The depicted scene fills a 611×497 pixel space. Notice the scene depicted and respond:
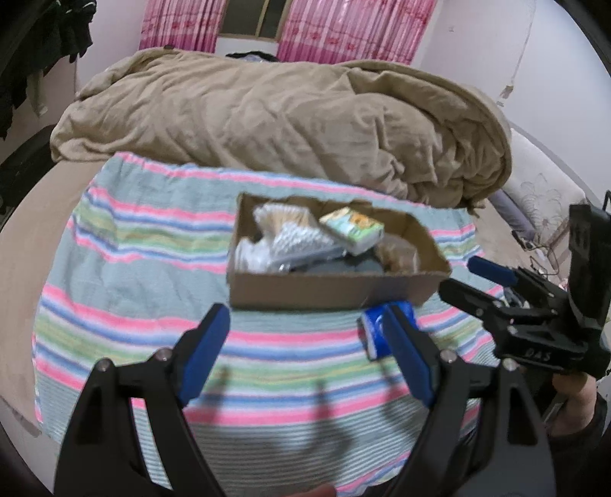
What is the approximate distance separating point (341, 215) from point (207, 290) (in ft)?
0.575

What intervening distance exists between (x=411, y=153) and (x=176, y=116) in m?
0.483

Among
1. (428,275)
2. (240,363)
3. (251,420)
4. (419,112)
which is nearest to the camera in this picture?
(251,420)

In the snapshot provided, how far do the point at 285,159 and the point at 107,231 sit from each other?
1.048 ft

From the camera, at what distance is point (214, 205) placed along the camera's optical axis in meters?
0.319

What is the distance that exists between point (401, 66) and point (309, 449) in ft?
2.237

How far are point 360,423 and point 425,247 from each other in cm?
24.0

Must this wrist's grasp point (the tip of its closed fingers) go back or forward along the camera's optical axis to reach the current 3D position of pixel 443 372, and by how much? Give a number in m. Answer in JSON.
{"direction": "back", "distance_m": 0.065}

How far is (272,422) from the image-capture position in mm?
156

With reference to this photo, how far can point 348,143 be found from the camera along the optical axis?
1.299 ft

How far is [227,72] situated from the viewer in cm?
46.8

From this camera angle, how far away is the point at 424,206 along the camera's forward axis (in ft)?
1.563

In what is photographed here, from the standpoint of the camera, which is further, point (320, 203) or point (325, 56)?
point (325, 56)

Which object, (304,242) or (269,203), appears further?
(269,203)

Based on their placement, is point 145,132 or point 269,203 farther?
point 145,132

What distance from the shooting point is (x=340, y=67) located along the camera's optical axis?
50.5cm

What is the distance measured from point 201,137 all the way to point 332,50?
2481 mm

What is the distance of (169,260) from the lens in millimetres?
256

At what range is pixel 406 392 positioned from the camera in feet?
0.667

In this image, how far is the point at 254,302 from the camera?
0.728 ft

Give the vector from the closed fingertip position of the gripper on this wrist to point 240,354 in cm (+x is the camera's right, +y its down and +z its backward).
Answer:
(-5.8, 6.2, -6.2)

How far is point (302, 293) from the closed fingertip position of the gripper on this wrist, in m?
0.089

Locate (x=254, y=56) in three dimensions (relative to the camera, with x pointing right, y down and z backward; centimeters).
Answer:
(-20.0, -76.3, -69.2)

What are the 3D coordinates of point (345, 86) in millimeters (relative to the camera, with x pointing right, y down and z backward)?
(106, -416, -494)

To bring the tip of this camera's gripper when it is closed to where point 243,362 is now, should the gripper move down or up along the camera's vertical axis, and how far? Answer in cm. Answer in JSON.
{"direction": "down", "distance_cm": 6.9}

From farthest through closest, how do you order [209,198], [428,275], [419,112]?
[419,112] > [209,198] > [428,275]

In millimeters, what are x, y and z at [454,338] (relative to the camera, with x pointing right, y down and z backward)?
(214, 129, -266)
